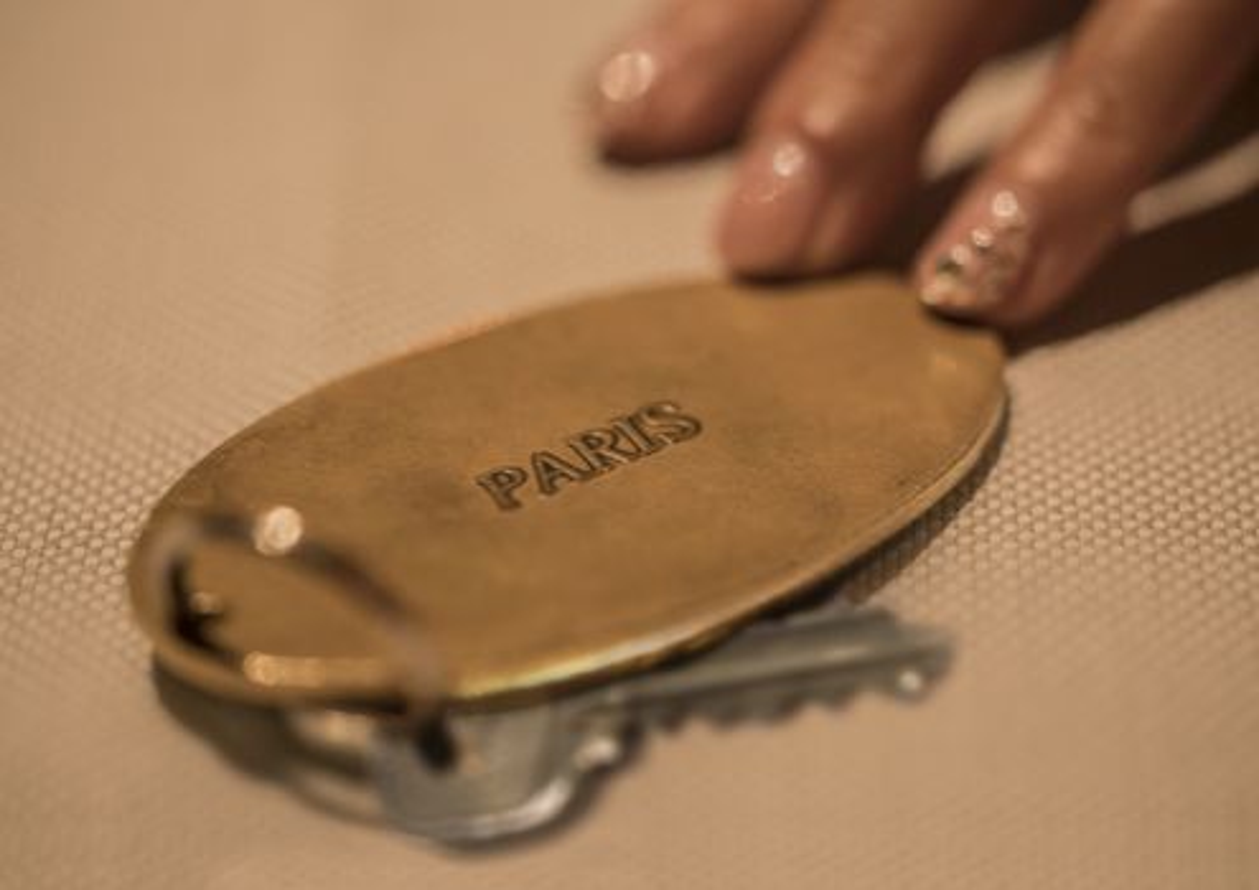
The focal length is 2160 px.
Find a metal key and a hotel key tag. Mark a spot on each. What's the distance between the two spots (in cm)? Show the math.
Metal key: at (609, 718), depth: about 18.8 cm
Hotel key tag: at (565, 530), depth: about 19.5 cm
Difference across the image: about 1.7 cm
Depth difference = 19.5 - 18.8 = 0.7 cm
Distance = sqrt(difference across the image^2 + depth difference^2) = sqrt(1.7^2 + 0.7^2) = 1.8 cm
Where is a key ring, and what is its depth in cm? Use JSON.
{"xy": [314, 560], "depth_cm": 17.7}
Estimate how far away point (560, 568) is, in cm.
19.1
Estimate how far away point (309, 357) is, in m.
0.230
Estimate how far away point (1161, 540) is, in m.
0.205
